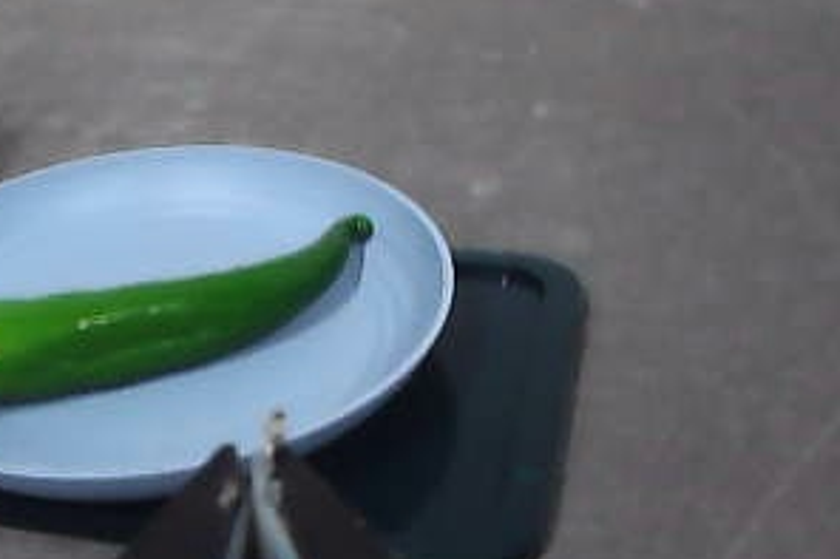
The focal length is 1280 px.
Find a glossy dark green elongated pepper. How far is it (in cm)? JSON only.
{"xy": [100, 336], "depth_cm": 39.2}
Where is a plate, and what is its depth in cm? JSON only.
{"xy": [177, 208], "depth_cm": 49.3}
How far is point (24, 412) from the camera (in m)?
0.399
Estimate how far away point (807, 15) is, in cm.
65.7
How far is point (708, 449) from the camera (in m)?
0.368
